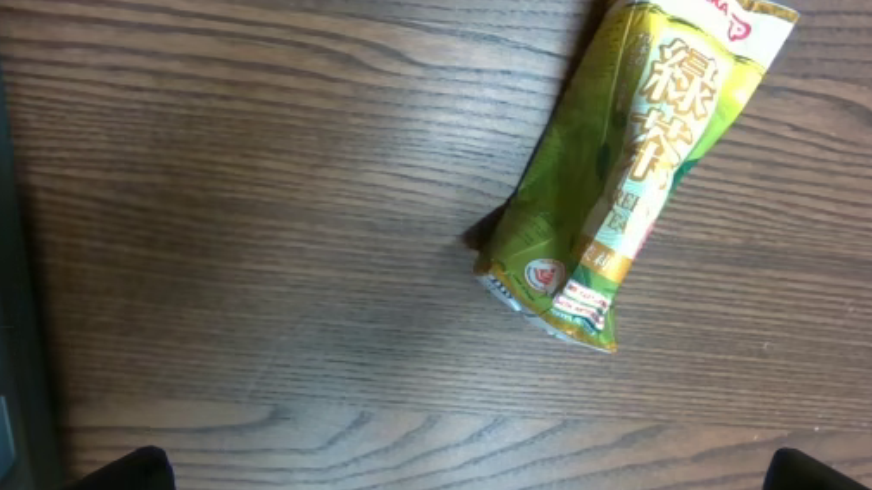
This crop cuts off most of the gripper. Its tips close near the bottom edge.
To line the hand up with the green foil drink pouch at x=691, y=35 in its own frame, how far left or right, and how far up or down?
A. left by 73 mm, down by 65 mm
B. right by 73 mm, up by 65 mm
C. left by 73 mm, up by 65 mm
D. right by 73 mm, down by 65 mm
B
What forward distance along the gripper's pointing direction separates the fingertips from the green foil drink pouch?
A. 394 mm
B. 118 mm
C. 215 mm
B
